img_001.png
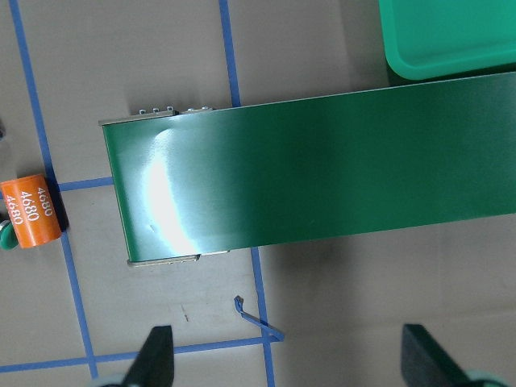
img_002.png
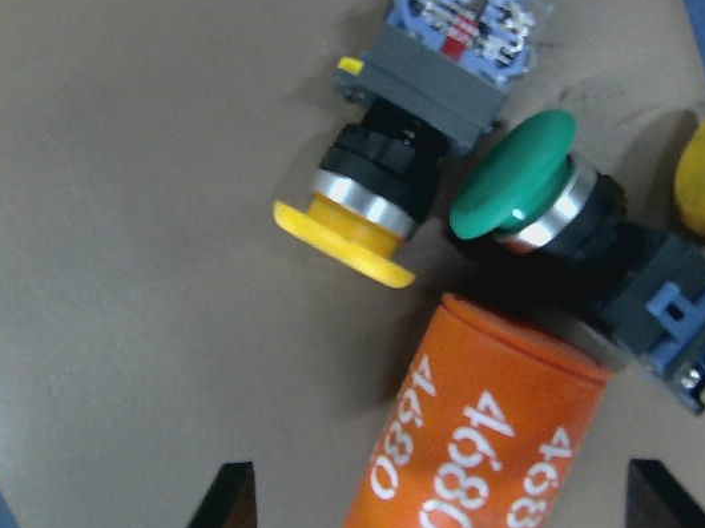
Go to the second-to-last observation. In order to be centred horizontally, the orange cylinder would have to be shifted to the right.
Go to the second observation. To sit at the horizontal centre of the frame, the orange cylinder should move left.
